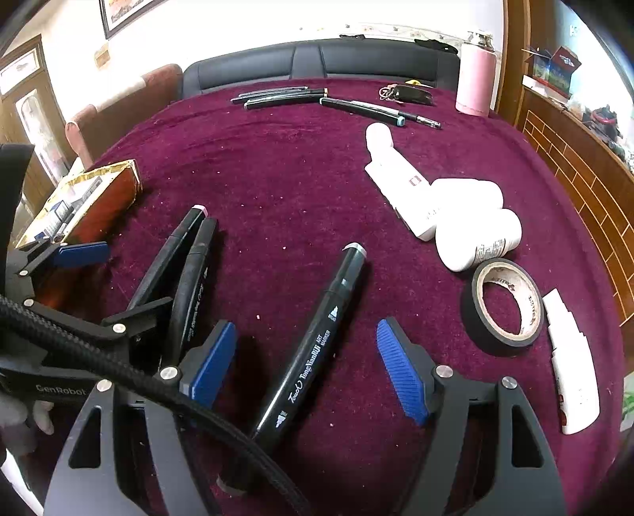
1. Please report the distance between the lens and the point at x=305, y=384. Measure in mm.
about 95 mm
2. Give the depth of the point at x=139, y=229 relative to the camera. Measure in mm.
about 192 mm
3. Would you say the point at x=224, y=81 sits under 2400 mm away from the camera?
yep
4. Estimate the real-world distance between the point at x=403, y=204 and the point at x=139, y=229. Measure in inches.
about 8.9 in
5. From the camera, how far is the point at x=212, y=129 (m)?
about 0.322 m
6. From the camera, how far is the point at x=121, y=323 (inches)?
about 3.5 in
